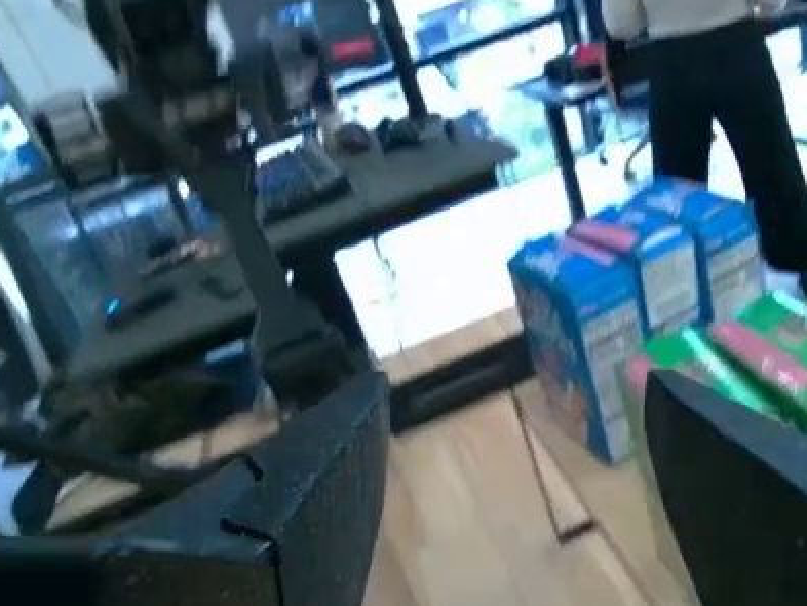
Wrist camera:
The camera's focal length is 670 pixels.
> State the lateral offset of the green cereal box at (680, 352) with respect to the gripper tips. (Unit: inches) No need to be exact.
That's 3 inches to the right.
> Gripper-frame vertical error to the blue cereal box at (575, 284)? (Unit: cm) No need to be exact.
Shift 7 centimeters down.
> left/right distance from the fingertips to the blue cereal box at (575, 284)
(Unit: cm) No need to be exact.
Should be 5 centimeters to the right.
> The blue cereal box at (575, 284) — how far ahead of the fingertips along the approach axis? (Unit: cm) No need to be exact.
23 centimeters along the approach axis.
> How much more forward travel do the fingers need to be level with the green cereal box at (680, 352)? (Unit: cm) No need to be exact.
Estimated 14 centimeters.
